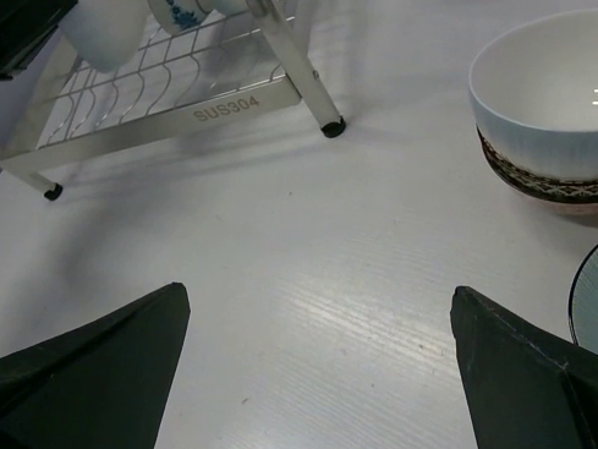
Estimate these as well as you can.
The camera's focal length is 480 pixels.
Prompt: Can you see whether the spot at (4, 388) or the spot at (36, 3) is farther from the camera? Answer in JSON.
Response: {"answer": "spot at (36, 3)"}

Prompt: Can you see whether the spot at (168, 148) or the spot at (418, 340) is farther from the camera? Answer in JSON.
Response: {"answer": "spot at (168, 148)"}

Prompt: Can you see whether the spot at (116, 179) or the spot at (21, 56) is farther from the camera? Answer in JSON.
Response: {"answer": "spot at (116, 179)"}

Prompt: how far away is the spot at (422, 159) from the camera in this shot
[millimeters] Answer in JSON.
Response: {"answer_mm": 387}

